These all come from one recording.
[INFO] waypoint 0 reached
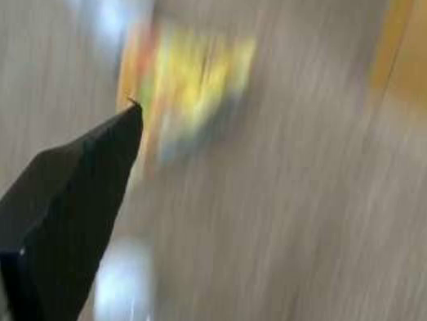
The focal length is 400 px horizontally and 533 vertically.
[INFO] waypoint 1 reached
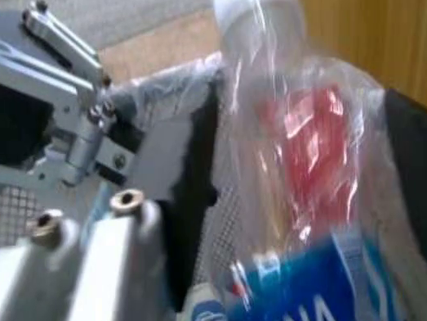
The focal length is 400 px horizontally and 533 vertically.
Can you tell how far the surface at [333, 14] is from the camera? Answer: 485 millimeters
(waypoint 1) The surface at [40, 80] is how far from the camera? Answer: 168 millimeters
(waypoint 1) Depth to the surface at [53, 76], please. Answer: 177 millimeters
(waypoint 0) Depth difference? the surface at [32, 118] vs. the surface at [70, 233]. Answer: 330 millimeters
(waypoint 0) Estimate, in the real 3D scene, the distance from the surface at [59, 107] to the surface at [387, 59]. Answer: 318 millimeters
